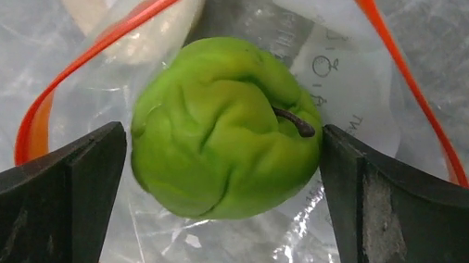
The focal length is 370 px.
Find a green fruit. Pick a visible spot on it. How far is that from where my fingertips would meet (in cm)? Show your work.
Where the fingertips would meet: at (227, 127), depth ≈ 14.9 cm
Green fruit: at (214, 154), depth ≈ 11.2 cm
Forward = object depth − fingertip depth = 11.2 − 14.9 = -3.7 cm
Right of the fingertips ≈ -0.3 cm
Down from the fingertips ≈ 0.4 cm
Total distance = √(forward² + right² + down²) = √((-3.7)² + (-0.3)² + 0.4²) = 3.7 cm
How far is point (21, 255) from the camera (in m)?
0.078
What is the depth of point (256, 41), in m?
0.168
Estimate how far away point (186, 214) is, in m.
0.125
